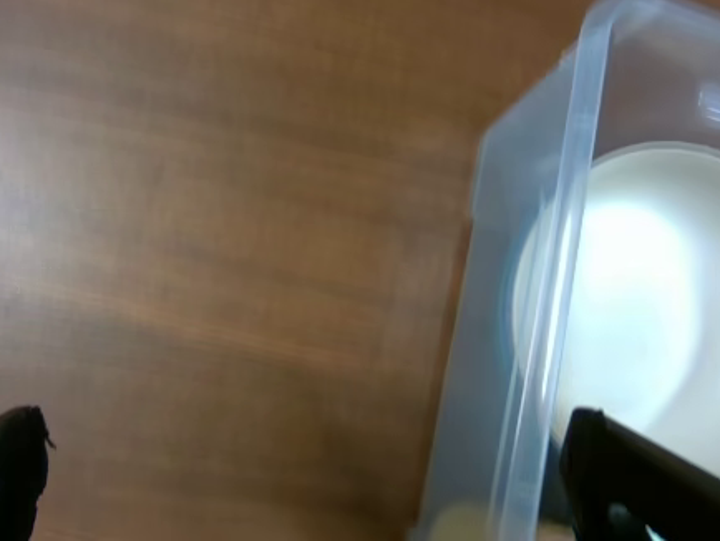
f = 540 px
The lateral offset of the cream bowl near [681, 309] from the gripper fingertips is 0.244 metres right.
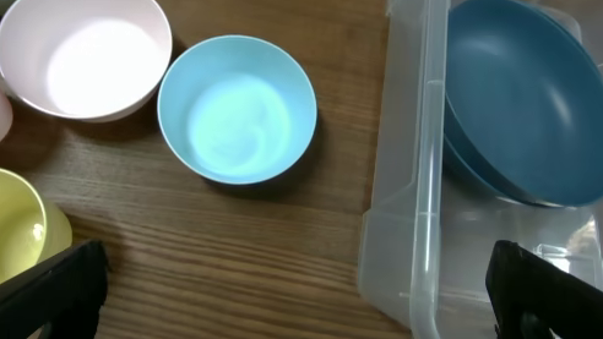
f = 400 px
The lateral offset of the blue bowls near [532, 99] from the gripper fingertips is 0.234 metres right.
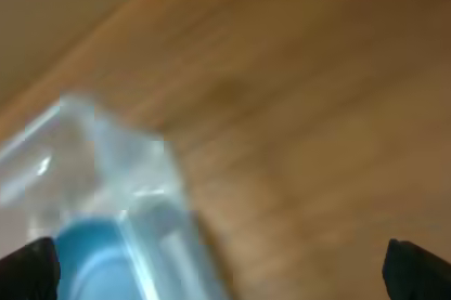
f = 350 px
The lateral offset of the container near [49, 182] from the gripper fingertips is 0.202 metres left.
